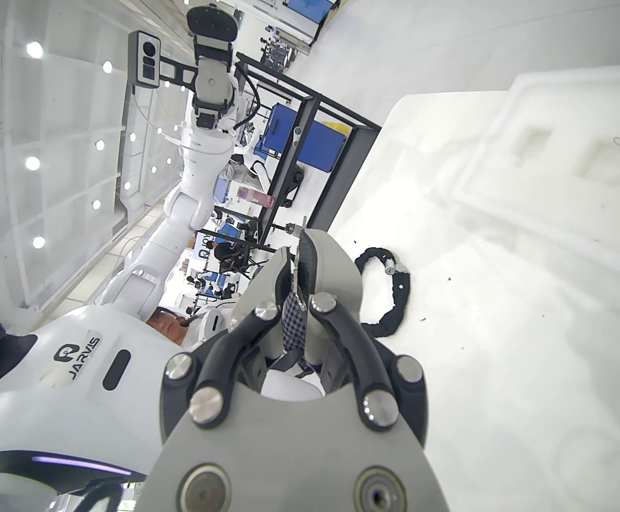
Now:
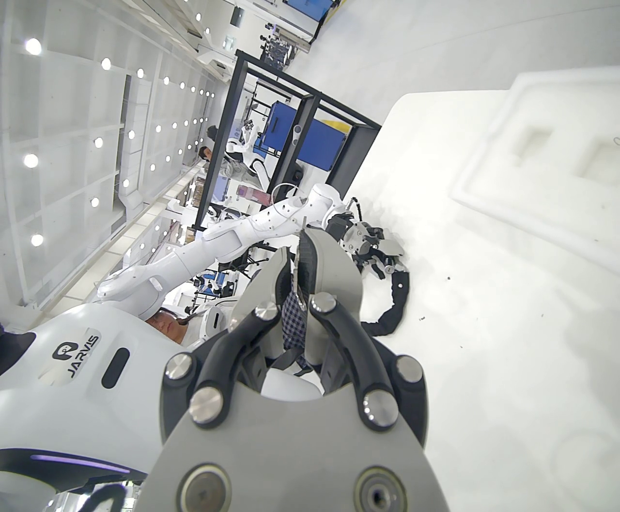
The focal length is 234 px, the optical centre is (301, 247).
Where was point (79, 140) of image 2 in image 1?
[80, 142]
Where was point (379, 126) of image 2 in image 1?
[379, 127]
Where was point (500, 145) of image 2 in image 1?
[500, 145]
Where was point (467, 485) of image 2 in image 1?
[468, 486]
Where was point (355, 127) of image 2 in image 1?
[355, 128]
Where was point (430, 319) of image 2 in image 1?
[431, 320]
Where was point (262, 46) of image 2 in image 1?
[263, 49]
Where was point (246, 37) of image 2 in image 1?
[246, 40]
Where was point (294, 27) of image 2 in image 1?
[294, 30]
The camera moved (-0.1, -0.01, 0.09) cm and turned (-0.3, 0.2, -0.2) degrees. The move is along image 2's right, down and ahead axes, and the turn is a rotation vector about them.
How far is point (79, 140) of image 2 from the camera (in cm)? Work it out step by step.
In image 1: (80, 142)
Lens distortion: too large to triangulate
Depth by eye: about 346.4 cm
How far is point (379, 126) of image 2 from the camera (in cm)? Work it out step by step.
In image 1: (379, 127)
Lens distortion: small
Without the rotation = (379, 127) rotated by (0.3, -0.2, 0.2) degrees = (379, 126)
Parallax in x = 379 - 379 = 0 px, too small to triangulate
Depth by eye: about 105.0 cm
